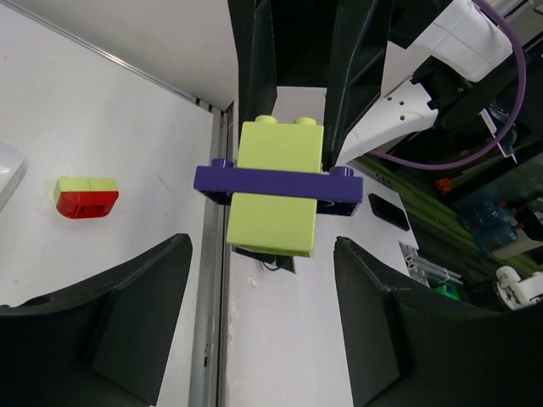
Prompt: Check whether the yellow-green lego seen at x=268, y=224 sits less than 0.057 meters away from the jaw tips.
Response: yes

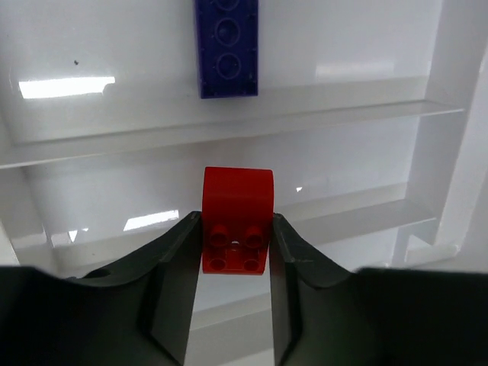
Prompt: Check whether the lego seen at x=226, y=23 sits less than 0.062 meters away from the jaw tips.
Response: no

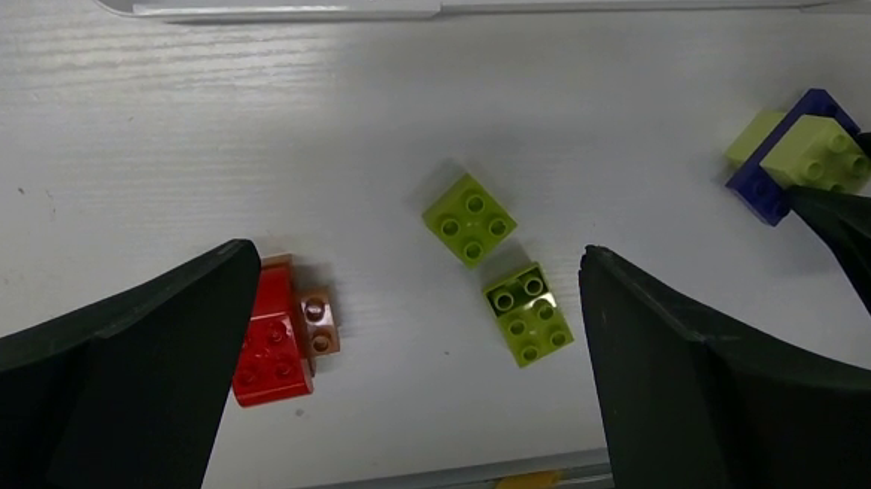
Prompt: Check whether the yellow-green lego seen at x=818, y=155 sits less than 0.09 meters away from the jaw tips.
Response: no

